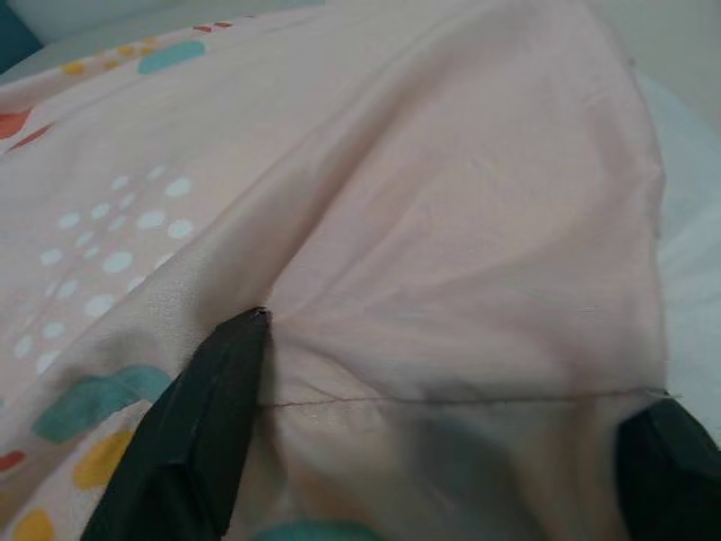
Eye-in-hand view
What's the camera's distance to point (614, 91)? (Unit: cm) 12cm.
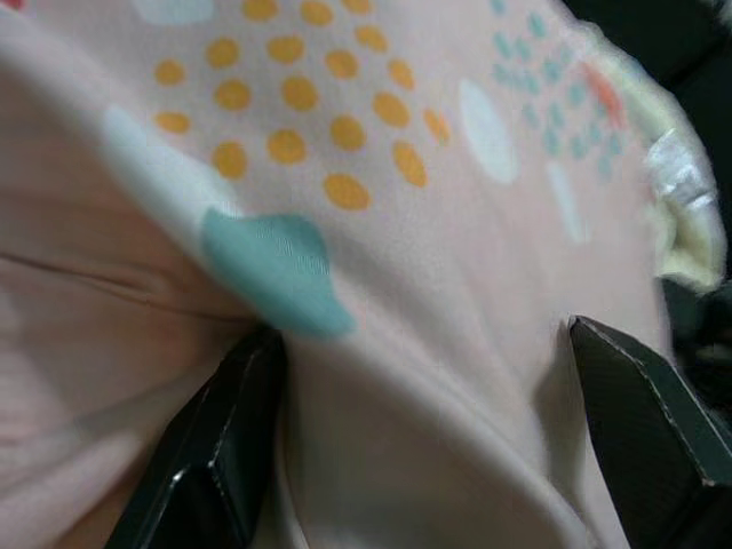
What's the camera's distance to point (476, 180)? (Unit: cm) 10cm.
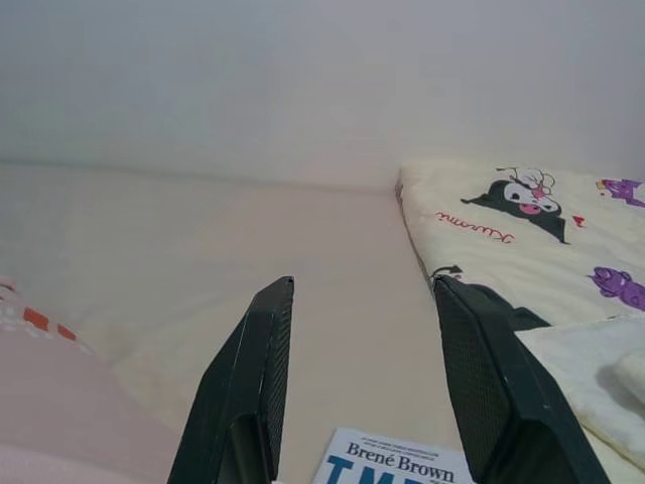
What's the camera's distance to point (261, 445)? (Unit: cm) 7cm.
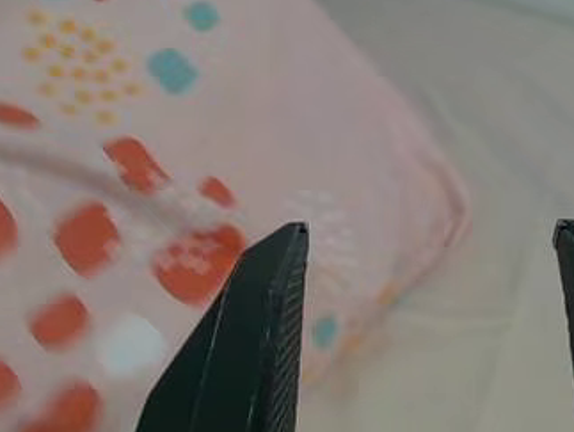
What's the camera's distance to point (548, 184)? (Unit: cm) 60cm.
